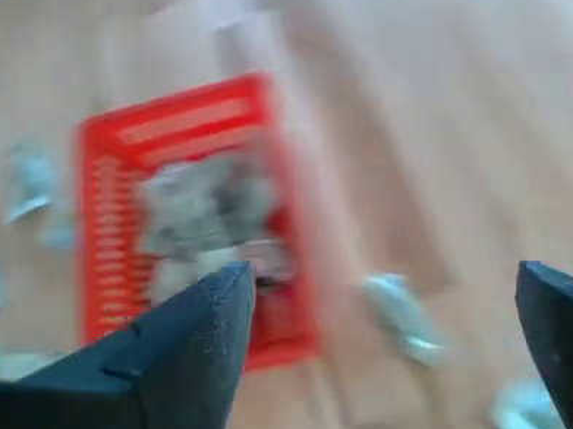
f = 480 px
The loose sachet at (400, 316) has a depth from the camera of 26 centimetres.
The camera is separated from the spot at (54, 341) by 31 centimetres.
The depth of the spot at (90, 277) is 26 centimetres.
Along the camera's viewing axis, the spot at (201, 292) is 9 centimetres out.
